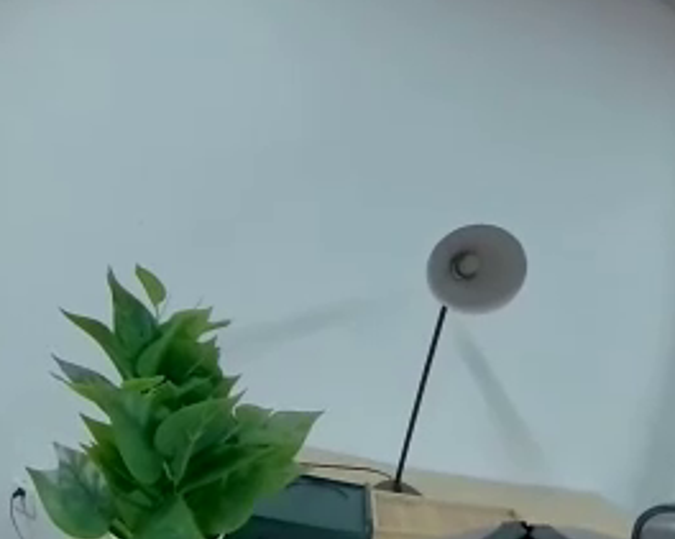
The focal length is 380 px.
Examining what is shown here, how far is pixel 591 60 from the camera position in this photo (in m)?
0.950

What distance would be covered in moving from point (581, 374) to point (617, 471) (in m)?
0.317

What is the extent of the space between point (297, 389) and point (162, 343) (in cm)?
61.3

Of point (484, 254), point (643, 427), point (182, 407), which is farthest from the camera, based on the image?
point (643, 427)

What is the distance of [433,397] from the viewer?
33.36 inches

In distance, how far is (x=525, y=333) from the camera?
0.847 m

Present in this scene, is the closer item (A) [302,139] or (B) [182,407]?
(B) [182,407]

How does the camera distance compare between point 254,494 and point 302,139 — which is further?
point 302,139

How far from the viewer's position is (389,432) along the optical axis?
84.5cm

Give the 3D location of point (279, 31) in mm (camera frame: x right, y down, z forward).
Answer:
(-186, -608, 1027)

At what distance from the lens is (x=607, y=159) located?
0.899 m

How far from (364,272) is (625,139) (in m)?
0.839

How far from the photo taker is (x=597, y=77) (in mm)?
939

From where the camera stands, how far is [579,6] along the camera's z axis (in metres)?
0.982

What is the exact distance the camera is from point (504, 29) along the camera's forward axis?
0.978 m

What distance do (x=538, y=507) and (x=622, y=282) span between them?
0.646m

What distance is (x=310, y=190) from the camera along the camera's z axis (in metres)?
0.950

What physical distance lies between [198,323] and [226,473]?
11.9 centimetres

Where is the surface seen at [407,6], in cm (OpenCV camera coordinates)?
(13.0, -72.4, 100.8)

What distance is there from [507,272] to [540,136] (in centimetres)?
61.5

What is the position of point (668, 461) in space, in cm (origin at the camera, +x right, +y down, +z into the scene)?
(91.4, 55.1, 73.1)

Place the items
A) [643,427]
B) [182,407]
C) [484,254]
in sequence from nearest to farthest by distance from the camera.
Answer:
[182,407] < [484,254] < [643,427]

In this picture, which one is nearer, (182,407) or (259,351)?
(182,407)
